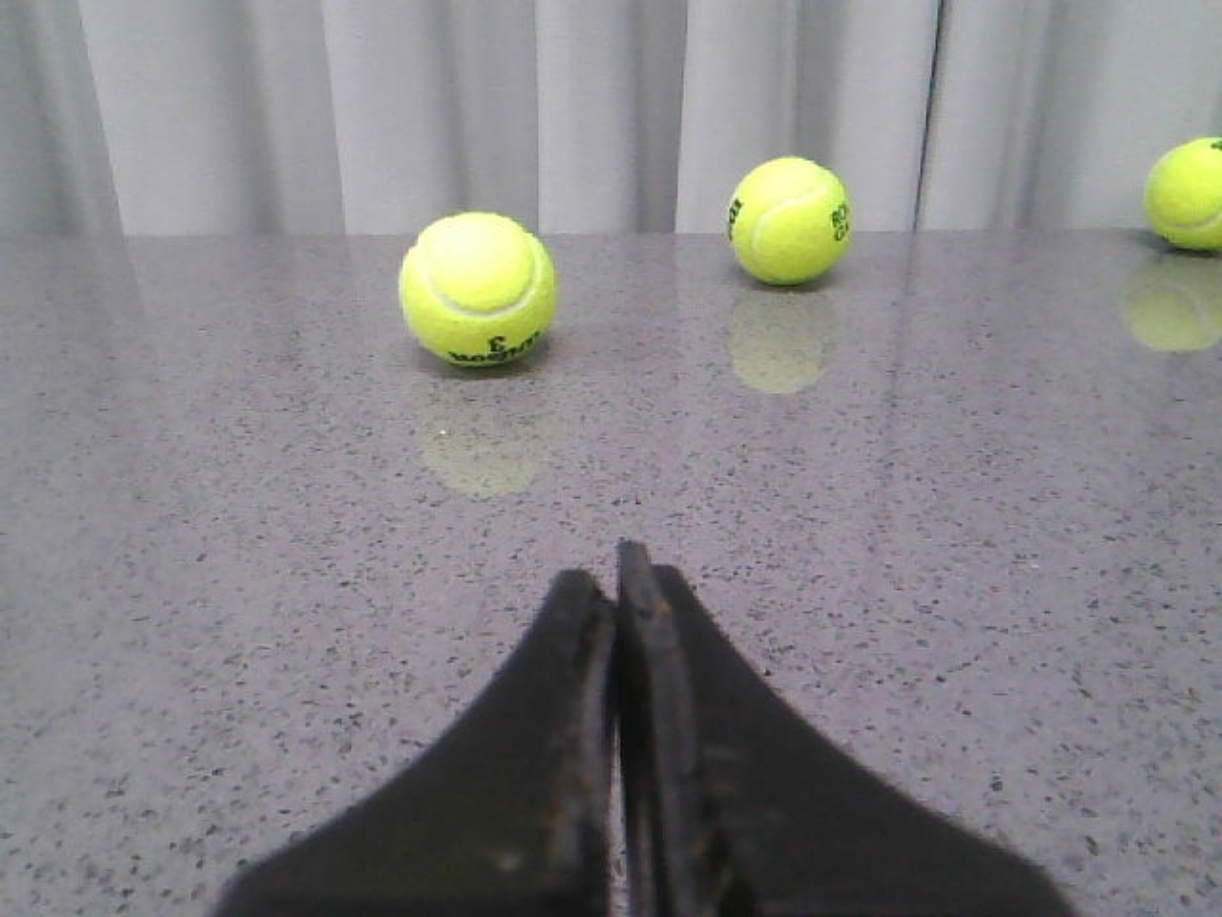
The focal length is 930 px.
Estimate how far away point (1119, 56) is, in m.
0.607
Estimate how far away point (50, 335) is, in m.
0.468
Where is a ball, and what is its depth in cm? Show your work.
Pixel: (478, 287)
Edges: (400, 290), (556, 290)
Size in the image = 556 - 400 = 156 px
Real size: about 6.6 cm
Distance = focal length * real size / size in the image = 930 * 6.6 / 156 = 39.3 cm
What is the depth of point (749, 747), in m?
0.076
